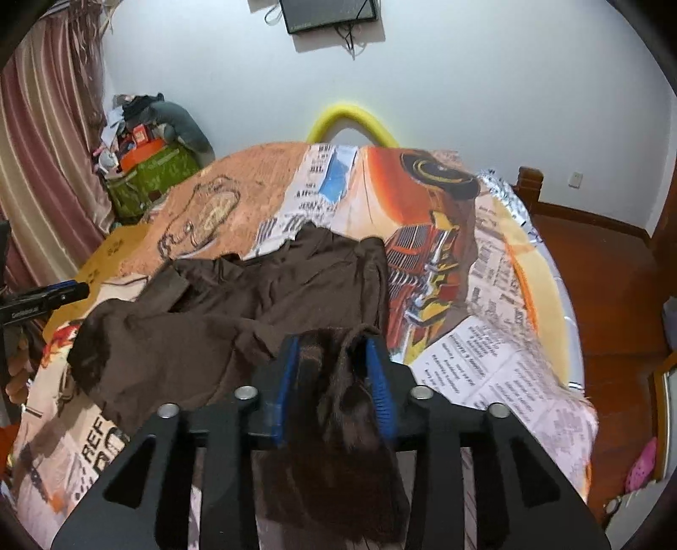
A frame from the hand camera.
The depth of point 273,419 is 67 millimetres.
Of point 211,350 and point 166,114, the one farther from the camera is point 166,114.
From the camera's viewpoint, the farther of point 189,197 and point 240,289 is point 189,197.
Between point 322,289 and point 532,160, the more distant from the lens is point 532,160.
